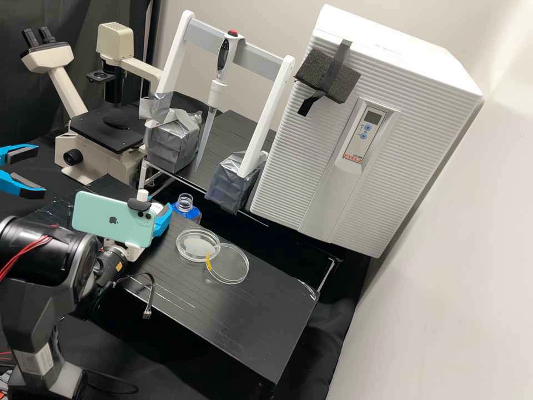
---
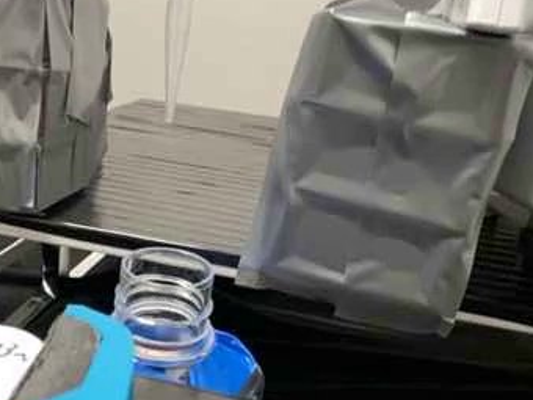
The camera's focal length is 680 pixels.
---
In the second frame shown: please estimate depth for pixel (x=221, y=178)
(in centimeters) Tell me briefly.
Somewhere near 49.5 cm.

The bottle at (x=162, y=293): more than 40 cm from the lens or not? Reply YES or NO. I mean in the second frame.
NO.

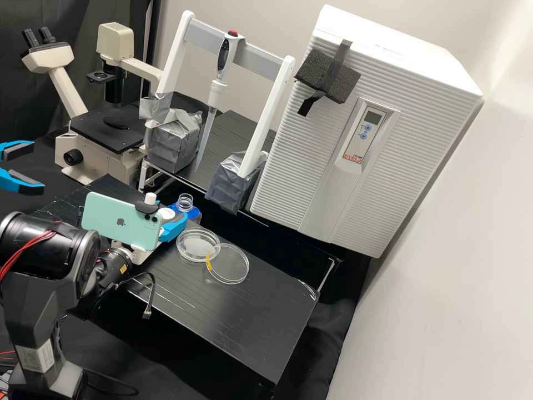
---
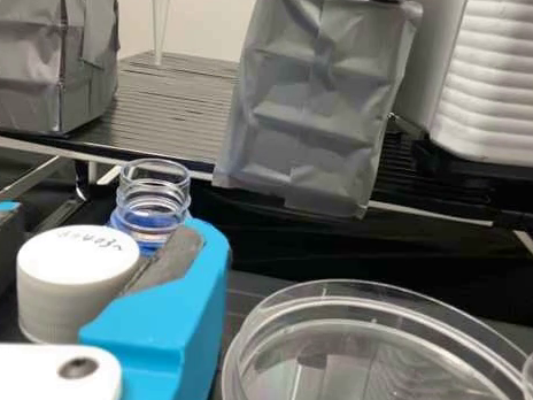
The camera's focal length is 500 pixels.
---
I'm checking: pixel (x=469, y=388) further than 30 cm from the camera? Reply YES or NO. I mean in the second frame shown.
YES.

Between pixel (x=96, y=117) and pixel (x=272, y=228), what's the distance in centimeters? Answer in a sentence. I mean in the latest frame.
I'd say 25.4 cm.

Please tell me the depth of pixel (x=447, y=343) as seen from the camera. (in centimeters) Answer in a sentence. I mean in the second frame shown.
It's 61.4 cm away.

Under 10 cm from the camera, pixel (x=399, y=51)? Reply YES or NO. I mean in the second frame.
NO.

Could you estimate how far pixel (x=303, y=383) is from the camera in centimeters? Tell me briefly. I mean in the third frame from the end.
Somewhere near 52.5 cm.

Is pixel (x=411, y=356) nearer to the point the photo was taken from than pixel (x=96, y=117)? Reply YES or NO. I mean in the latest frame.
YES.

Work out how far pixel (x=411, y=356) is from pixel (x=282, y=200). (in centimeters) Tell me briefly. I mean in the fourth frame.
16.0 cm or so.

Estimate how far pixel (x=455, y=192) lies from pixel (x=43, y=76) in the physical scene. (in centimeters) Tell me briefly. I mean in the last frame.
About 27.8 cm.

